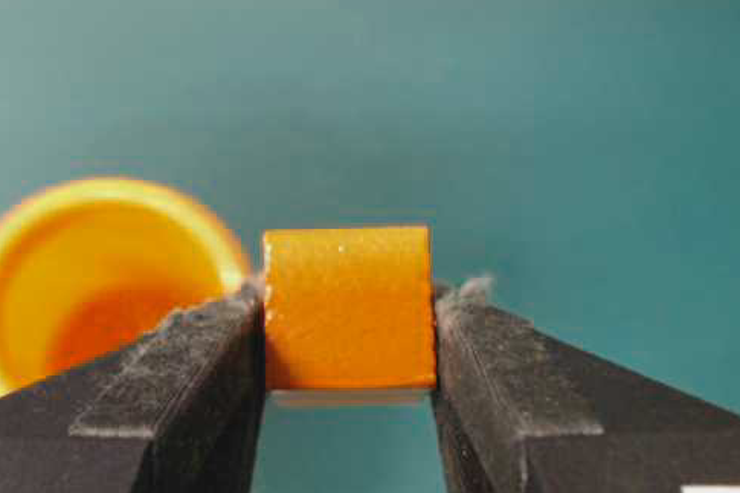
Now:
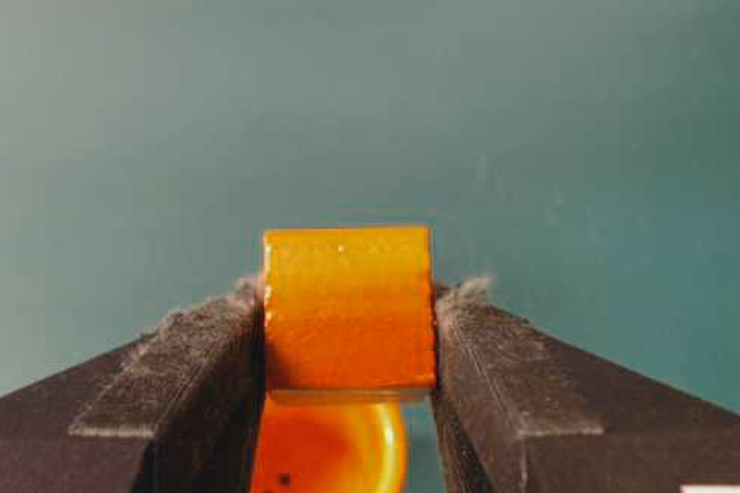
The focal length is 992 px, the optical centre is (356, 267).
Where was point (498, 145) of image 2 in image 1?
[389, 7]
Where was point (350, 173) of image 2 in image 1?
[228, 35]
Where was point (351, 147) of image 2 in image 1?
[231, 7]
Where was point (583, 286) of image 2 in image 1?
[475, 154]
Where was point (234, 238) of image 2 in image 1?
[100, 104]
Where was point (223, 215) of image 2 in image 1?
[89, 79]
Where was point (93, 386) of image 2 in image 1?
on the gripper
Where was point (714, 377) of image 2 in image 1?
[609, 248]
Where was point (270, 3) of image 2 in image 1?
out of view
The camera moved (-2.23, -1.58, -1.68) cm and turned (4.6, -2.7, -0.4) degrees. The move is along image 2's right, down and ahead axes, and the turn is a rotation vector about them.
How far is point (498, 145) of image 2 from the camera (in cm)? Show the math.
Same point in image 1: (389, 7)
Lens distortion: small
Corrected for the turn = (389, 7) rotated by (-4.6, 2.7, 0.4) degrees = (436, 90)
Shift in x = 436 - 498 = -62 px
Pixels from centre = 436 - 356 = 80 px
Depth = (focal length × move right - pixels from centre × move ahead) / shift = (992 × (-2.23) - 80 × (-1.68)) / (-62) = (-2212.16 - (-134.4)) / (-62) = -2077.76 / (-62) = 33.5 cm
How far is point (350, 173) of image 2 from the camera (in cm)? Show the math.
Same point in image 1: (228, 35)
Lens distortion: small
Corrected for the turn = (228, 35) rotated by (-4.6, 2.7, 0.4) degrees = (278, 118)
Shift in x = 278 - 350 = -72 px
Pixels from centre = 278 - 356 = -78 px
Depth = (focal length × move right - pixels from centre × move ahead) / shift = (992 × (-2.23) - (-78) × (-1.68)) / (-72) = (-2212.16 - 131.04) / (-72) = -2343.2 / (-72) = 32.5 cm
